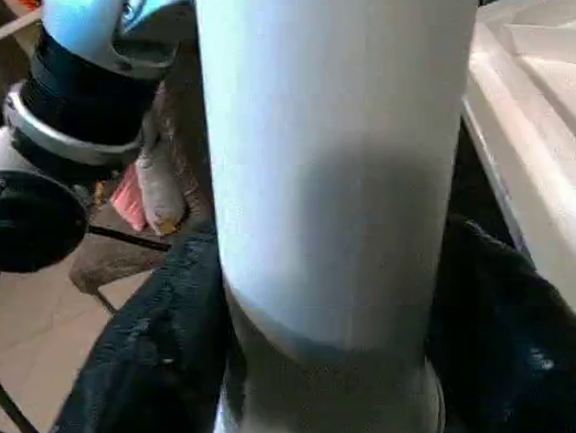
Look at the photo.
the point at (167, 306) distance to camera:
7.2 cm
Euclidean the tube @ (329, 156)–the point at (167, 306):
3.7 cm
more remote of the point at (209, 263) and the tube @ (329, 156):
The point at (209, 263)
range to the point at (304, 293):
7.0 cm
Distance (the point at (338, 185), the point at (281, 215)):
1.0 cm
